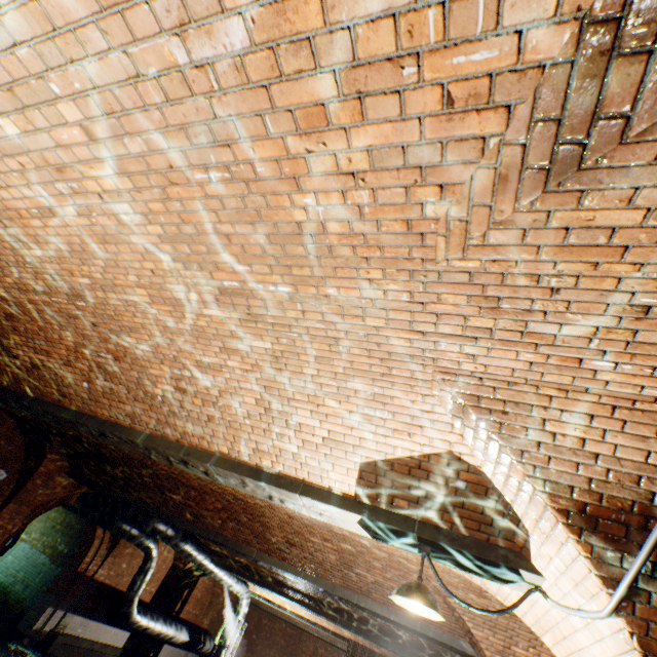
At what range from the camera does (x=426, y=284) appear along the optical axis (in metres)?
1.87

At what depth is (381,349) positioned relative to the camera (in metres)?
2.34

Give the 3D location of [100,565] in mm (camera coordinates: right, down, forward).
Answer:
(-8979, 9302, 12914)

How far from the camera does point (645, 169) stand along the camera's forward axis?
1.10m

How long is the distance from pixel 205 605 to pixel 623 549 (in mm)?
24571

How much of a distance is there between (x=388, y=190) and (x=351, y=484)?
9.46ft

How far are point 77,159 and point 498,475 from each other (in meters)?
3.66

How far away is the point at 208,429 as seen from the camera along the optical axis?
3965 millimetres

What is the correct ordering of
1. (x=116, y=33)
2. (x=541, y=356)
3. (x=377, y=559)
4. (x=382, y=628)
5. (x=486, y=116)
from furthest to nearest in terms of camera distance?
(x=382, y=628) > (x=377, y=559) > (x=541, y=356) > (x=116, y=33) > (x=486, y=116)

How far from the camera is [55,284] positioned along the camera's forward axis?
348 cm

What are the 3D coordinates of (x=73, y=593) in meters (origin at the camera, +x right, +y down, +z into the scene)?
(-9.42, 9.80, 12.13)

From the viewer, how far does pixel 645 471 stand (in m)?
1.98

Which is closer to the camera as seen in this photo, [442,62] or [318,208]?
[442,62]

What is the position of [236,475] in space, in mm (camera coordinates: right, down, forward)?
(-1108, 1777, 3963)

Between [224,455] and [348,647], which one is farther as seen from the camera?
[348,647]

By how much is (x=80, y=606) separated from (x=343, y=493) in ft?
51.2

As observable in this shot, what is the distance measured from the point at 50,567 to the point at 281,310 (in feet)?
59.5

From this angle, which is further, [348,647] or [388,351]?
[348,647]

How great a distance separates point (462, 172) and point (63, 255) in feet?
11.3

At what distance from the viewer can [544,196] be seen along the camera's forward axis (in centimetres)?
128

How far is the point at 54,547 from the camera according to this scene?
13781mm

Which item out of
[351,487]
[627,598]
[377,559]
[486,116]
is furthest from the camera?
[377,559]

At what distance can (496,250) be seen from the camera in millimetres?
1565
